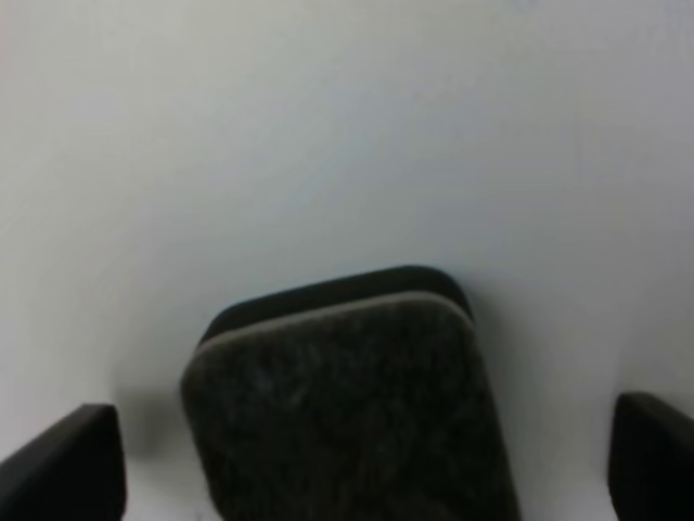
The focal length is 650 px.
Wrist-cam up/down from the gripper's centerline toward the dark slab near x=347, y=403 = up
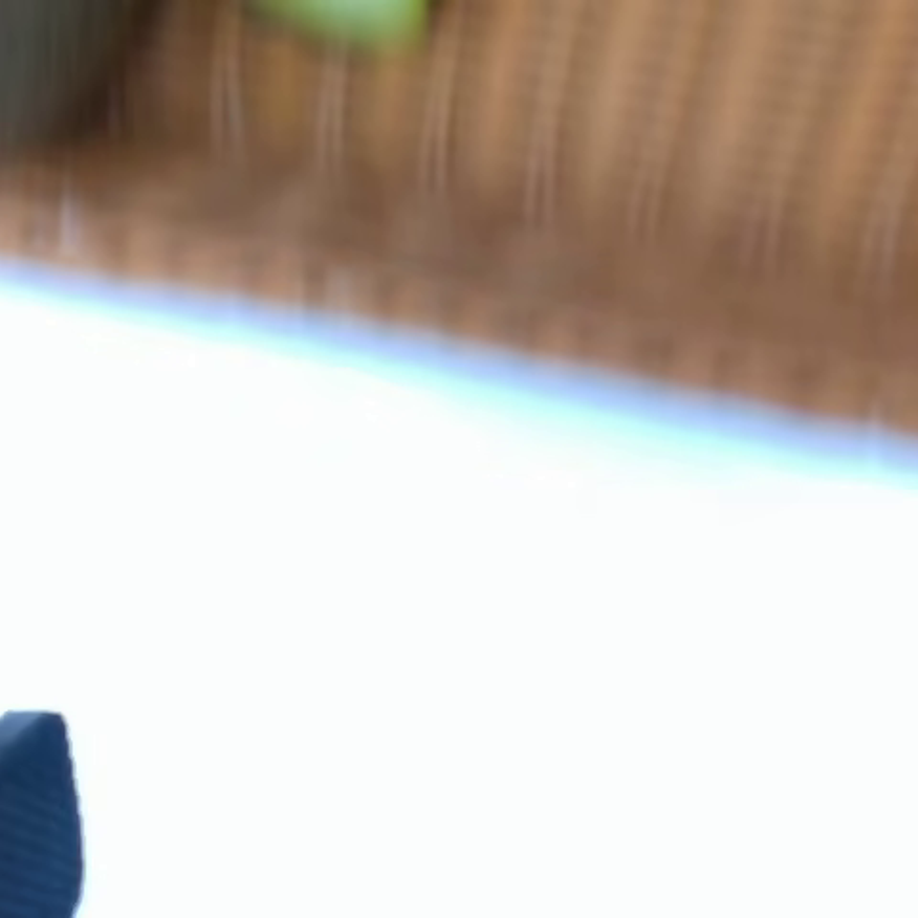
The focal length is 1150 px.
Wrist-cam up/down from the gripper's centerline toward the tan basket near x=628, y=249 = up
